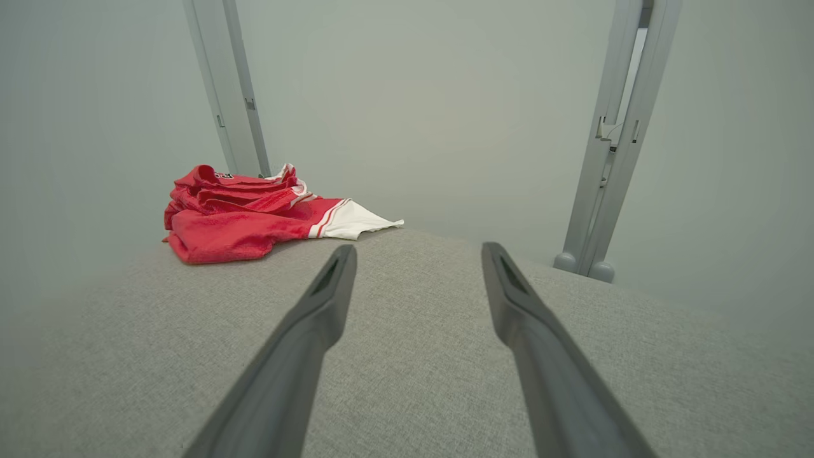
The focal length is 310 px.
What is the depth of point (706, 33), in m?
0.398
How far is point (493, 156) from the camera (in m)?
0.633
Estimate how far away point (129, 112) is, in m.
0.764
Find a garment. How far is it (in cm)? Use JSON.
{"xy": [248, 217], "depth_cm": 39.9}
